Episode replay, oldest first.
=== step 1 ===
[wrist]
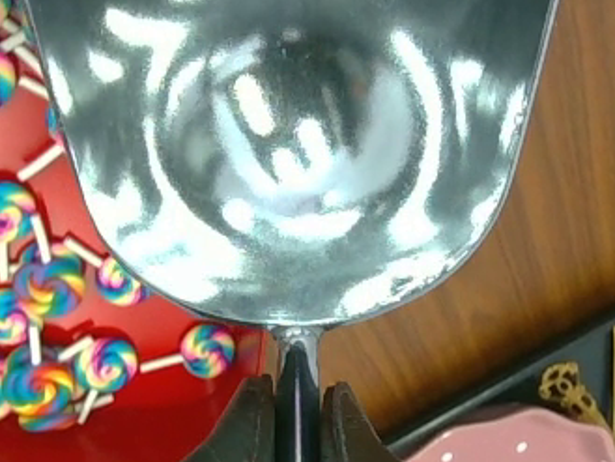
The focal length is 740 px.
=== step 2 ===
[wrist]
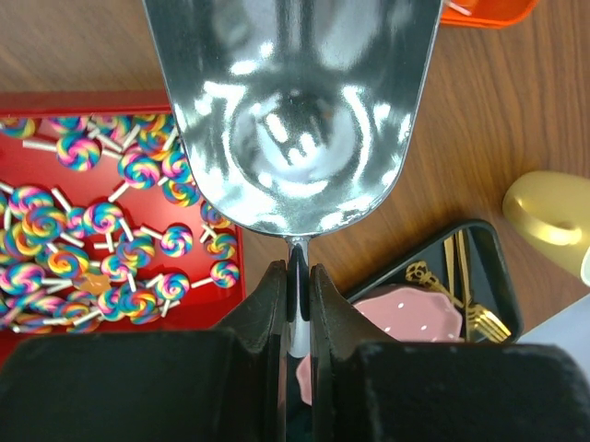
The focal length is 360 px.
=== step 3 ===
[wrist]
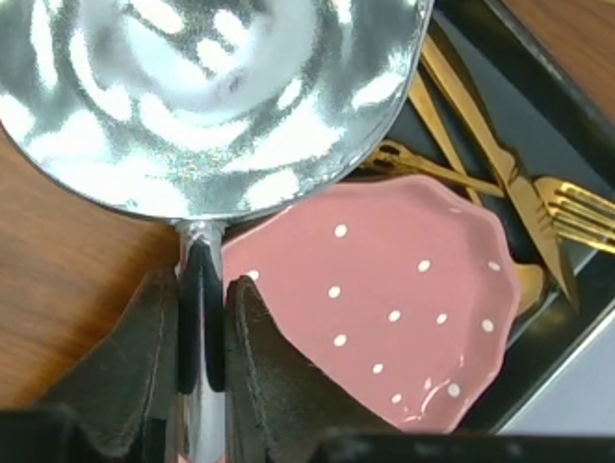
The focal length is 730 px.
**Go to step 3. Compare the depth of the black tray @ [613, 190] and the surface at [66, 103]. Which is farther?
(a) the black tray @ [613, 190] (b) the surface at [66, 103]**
a

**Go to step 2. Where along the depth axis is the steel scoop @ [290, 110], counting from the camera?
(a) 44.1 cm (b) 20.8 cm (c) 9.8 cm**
c

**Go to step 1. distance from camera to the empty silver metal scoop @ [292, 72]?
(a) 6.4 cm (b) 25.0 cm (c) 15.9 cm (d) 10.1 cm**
d

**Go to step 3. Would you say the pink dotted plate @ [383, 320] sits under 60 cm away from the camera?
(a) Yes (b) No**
a

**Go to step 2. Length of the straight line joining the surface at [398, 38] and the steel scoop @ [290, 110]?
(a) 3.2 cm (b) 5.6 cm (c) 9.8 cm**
a

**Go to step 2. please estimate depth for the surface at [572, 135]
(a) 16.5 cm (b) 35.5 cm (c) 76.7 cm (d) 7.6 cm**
b

